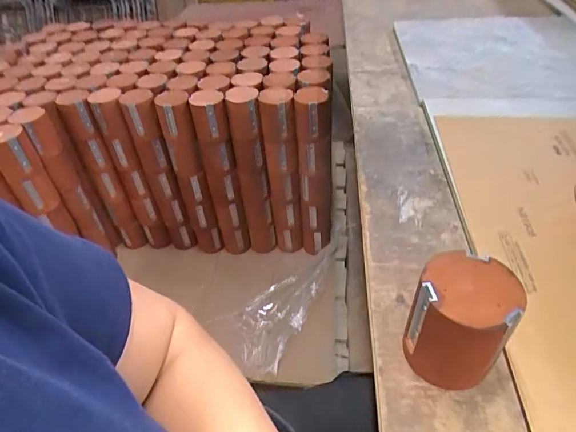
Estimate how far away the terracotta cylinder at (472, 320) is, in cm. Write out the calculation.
Endpoints: (489, 257), (445, 390)
True size ≈ 11.9 cm
Apparent size = √((489 - 445)² + (390 - 257)²) = 140 px
Focal length ≈ 420 px
Depth = focal length × true size / apparent size = 420 × 11.9 / 140 = 35.7 cm
